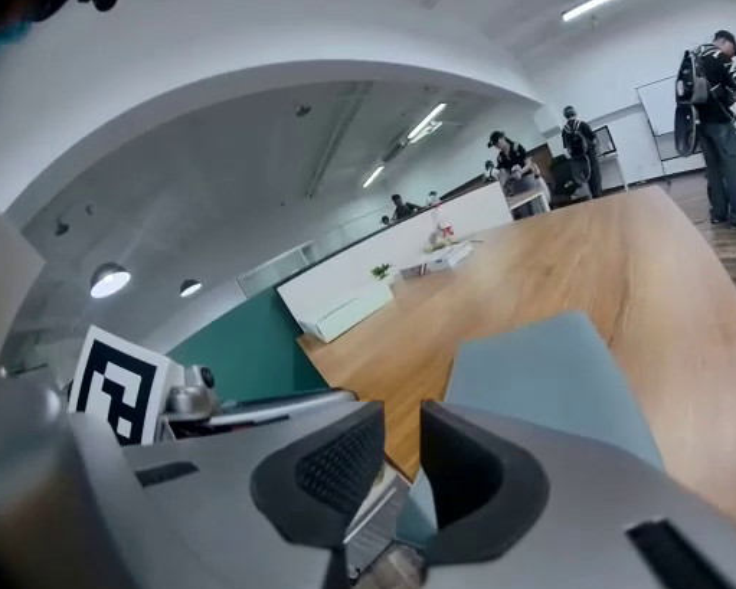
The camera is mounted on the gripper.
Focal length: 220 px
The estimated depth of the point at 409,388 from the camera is 24.6 centimetres.
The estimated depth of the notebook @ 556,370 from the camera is 13.3 centimetres.
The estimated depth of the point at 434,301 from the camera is 45.6 centimetres.
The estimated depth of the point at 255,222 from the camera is 518.0 centimetres.
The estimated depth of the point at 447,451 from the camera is 7.2 centimetres.
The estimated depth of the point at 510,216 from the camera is 145.7 centimetres.
